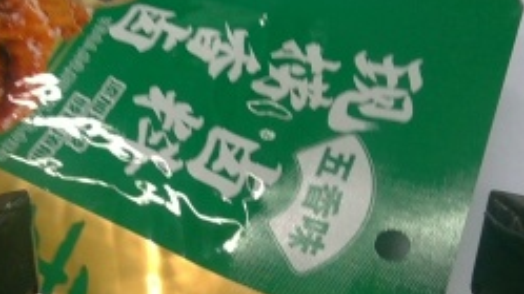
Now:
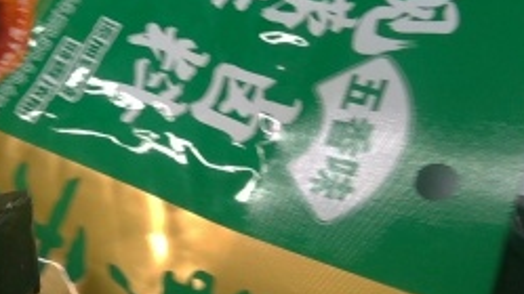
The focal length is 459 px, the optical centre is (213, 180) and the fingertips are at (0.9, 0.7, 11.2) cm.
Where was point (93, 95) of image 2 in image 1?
[98, 147]
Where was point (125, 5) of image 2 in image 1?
[130, 68]
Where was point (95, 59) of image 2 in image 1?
[102, 115]
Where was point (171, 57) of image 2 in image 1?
[170, 118]
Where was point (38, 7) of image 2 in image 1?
[51, 63]
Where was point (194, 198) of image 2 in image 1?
[187, 245]
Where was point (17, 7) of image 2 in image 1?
[32, 61]
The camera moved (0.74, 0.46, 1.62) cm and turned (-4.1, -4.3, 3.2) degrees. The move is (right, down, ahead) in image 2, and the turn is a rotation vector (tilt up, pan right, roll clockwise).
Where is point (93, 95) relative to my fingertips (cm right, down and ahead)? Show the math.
In image 1: (98, 147)
Lens distortion: small
Corrected for the turn = (98, 147) rotated by (4.1, 4.3, -3.2) degrees = (131, 120)
Parallax in x = 131 − 93 = 38 px
Pixels from centre = 131 − 213 = -82 px
Depth = (focal length × move right − pixels from centre × move ahead) ÷ parallax = (459 × 0.74 − (-82) × 1.62) ÷ 38 = (339.66 − (-132.84)) ÷ 38 = 472.5 ÷ 38 = 12.4 cm
Right of the camera = (x − centre x) × depth ÷ focal length = (93 − 213) × 12.4 ÷ 459 = -3.2 cm
Down from the camera = (y − centre y) × depth ÷ focal length = (95 − 180) × 12.4 ÷ 459 = -2.3 cm
Offset = (right, down, depth) − fingertips = (-3.2, -2.3, 12.4) − (0.9, 0.7, 11.2) = (-4.1, -3.0, 1.2) cm
If I closed now, would that point be between the fingertips? no
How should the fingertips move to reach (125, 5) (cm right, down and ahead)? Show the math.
In image 1: (130, 68)
Lens distortion: small
Corrected for the turn = (130, 68) rotated by (4.1, 4.3, -3.2) degrees = (157, 38)
Parallax in y = 38 − 5 = 33 px
Pixels from centre = 38 − 180 = -142 px
Depth = (focal length × move down − pixels from centre × move ahead) ÷ parallax = (459 × 0.46 − (-142) × 1.62) ÷ 33 = (211.14 − (-230.04)) ÷ 33 = 441.18 ÷ 33 = 13.4 cm
Right of the camera = (x − centre x) × depth ÷ focal length = (125 − 213) × 13.4 ÷ 459 = -2.6 cm
Down from the camera = (y − centre y) × depth ÷ focal length = (5 − 180) × 13.4 ÷ 459 = -5.1 cm
Offset = (right, down, depth) − fingertips = (-2.6, -5.1, 13.4) − (0.9, 0.7, 11.2) = (-3.5, -5.8, 2.2) cm
If I closed now, would that point be between the fingertips? no
